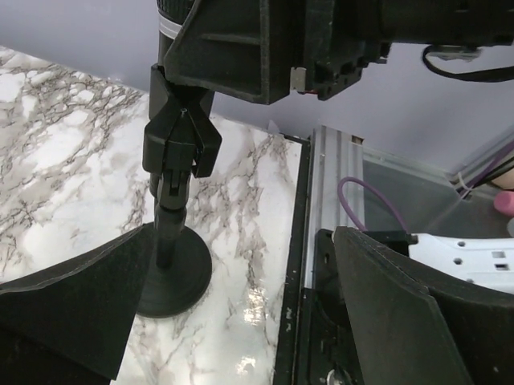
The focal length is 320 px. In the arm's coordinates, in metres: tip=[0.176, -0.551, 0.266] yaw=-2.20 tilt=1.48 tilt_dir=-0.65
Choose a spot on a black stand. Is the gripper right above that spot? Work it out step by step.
Black stand: pixel (182, 140)
Spot straight below the gripper: (196, 333)
Offset right in the image ≈ -0.036 m
Offset up in the image ≈ 0.048 m
Image right, in the arm's axes = (cos(yaw), sin(yaw)) = (cos(-2.20), sin(-2.20)) = (-0.589, -0.808)
Image up, in the arm's axes = (-sin(yaw), cos(yaw)) = (0.808, -0.589)
Move = offset right × image right + offset up × image up = -0.036 × (-0.589, -0.808) + 0.048 × (0.808, -0.589) = (0.060, 0.001) m
New position = tip + move = (0.176, -0.551) + (0.060, 0.001) = (0.236, -0.550) m
Length of the move = √(0.060² + 0.001²) = 0.060 m
Lined up (within 0.02 m)? 0.060 ≥ 0.02, so no
